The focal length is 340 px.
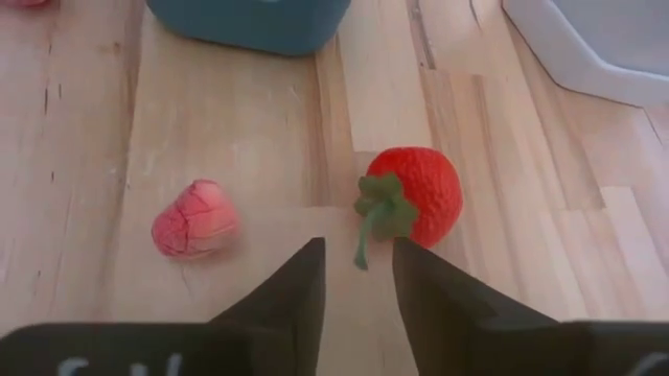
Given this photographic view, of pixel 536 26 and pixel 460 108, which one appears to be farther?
pixel 536 26

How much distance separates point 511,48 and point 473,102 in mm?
57

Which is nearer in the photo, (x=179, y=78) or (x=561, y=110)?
(x=179, y=78)

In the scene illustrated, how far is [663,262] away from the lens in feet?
0.571

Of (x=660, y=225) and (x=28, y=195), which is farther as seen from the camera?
(x=660, y=225)

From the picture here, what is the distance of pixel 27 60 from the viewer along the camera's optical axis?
0.136 m

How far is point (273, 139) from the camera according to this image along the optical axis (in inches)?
5.83

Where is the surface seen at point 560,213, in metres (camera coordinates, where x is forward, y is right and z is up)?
(0.170, 0.115, -0.012)

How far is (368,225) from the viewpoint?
13.8 centimetres

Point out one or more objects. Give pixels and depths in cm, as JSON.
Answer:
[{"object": "strawberry", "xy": [417, 195], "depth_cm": 11.9}]

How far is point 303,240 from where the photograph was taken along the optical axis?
0.135m

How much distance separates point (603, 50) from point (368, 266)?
175 mm

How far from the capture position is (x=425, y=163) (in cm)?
12.1

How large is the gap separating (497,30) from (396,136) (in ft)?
0.368

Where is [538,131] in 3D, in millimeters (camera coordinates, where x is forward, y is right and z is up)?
(187, 115, 33)

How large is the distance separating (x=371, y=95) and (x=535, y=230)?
0.338 ft

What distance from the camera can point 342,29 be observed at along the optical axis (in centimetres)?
18.0

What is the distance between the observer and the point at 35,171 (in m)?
0.122
